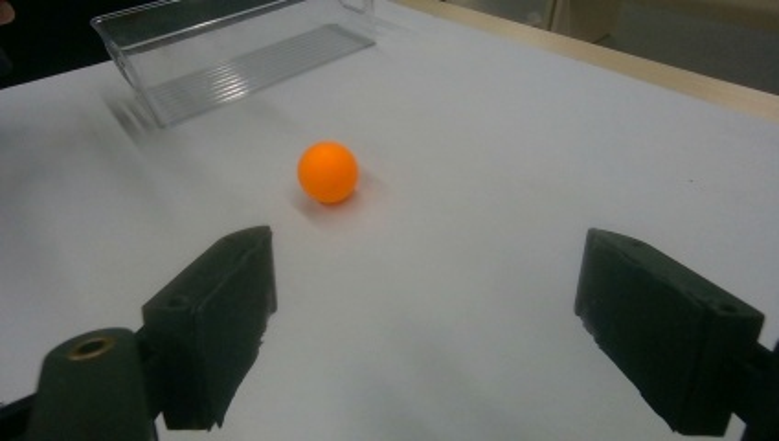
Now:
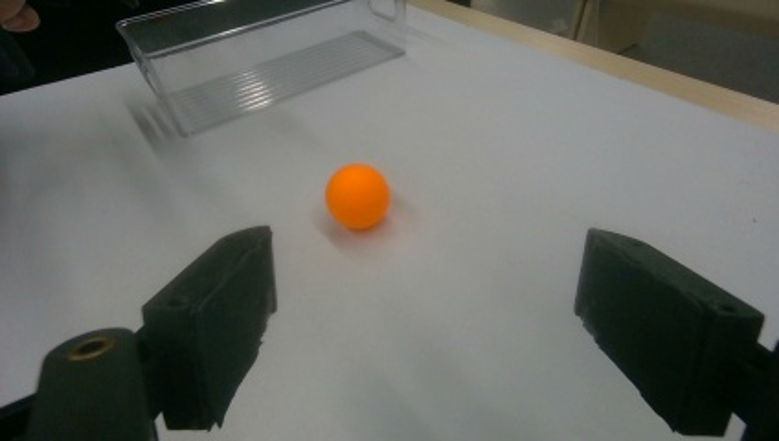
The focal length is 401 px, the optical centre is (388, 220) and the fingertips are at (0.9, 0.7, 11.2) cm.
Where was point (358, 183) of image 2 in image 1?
[329, 160]
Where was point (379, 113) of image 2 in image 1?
[351, 99]
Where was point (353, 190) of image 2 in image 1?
[324, 167]
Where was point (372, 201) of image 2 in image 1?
[342, 177]
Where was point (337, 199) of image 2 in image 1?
[309, 175]
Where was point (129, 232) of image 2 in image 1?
[114, 218]
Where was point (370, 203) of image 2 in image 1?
[341, 178]
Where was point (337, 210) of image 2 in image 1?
[309, 186]
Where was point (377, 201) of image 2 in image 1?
[348, 177]
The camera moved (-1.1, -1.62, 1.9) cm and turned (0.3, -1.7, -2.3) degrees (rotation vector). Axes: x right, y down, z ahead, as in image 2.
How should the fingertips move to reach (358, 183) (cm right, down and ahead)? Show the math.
In image 1: (329, 160)
Lens distortion: small
Without the rotation = (329, 160) rotated by (-0.3, 1.7, 2.3) degrees = (344, 160)
Disparity in y = 160 - 183 = -23 px
Pixels from centre = 160 - 220 = -60 px
Depth = (focal length * move down - pixels from centre * move ahead) / disparity = (401 * (-1.62) - (-60) * 1.9) / (-23) = (-649.62 - (-114)) / (-23) = -535.62 / (-23) = 23.3 cm
Right of the camera = (x - centre x) * depth / focal length = (358 - 388) * 23.3 / 401 = -1.7 cm
Down from the camera = (y - centre y) * depth / focal length = (183 - 220) * 23.3 / 401 = -2.1 cm
Offset = (right, down, depth) - fingertips = (-1.7, -2.1, 23.3) - (0.9, 0.7, 11.2) = (-2.6, -2.8, 12.1) cm
Between the fingers? no
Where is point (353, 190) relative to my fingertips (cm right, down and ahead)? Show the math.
In image 1: (324, 167)
Lens distortion: small
Without the rotation = (324, 167) rotated by (-0.3, 1.7, 2.3) degrees = (338, 167)
Disparity in y = 167 - 190 = -23 px
Pixels from centre = 167 - 220 = -53 px
Depth = (focal length * move down - pixels from centre * move ahead) / disparity = (401 * (-1.62) - (-53) * 1.9) / (-23) = (-649.62 - (-100.7)) / (-23) = -548.92 / (-23) = 23.9 cm
Right of the camera = (x - centre x) * depth / focal length = (353 - 388) * 23.9 / 401 = -2.1 cm
Down from the camera = (y - centre y) * depth / focal length = (190 - 220) * 23.9 / 401 = -1.8 cm
Offset = (right, down, depth) - fingertips = (-2.1, -1.8, 23.9) - (0.9, 0.7, 11.2) = (-3.0, -2.5, 12.7) cm
Between the fingers? no
